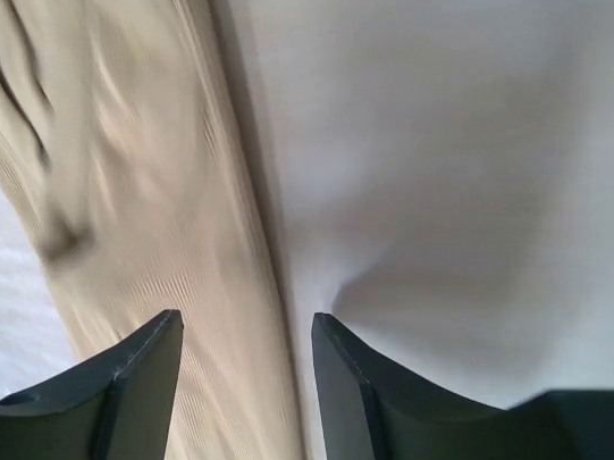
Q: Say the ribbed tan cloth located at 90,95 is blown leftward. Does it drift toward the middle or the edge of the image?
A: the edge
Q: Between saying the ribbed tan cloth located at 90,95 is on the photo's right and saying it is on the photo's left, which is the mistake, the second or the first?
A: the first
